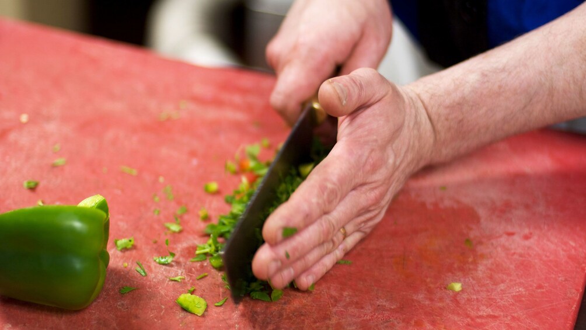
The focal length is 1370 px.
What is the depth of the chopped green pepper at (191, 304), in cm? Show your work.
Endpoints: (177, 297), (205, 310)
True span ≈ 2.1 cm
Span in pixels = √((205 - 177)² + (310 - 297)²) = 31 px
Depth = focal length · true span / span in pixels = 1370 · 2.1 / 31 = 92.8 cm
